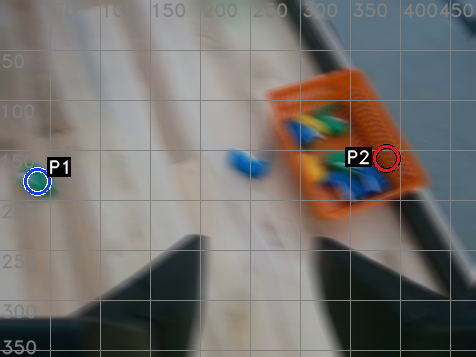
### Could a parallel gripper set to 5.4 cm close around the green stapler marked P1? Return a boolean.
true

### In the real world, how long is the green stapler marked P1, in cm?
3.9 cm

